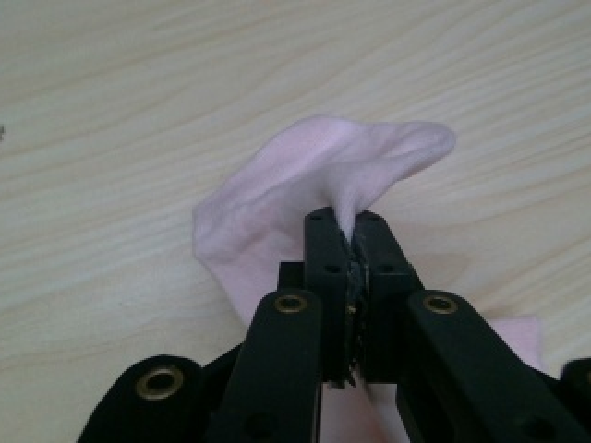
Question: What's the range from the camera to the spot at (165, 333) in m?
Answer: Approximately 0.167 meters.

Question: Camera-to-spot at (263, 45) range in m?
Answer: Approximately 0.222 meters.

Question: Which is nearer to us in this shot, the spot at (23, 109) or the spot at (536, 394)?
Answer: The spot at (536, 394).

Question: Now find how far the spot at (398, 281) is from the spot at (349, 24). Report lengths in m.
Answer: Approximately 0.189 meters.

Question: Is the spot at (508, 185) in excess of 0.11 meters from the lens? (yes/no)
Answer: Yes.

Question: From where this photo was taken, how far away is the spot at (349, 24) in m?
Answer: Approximately 0.223 meters.

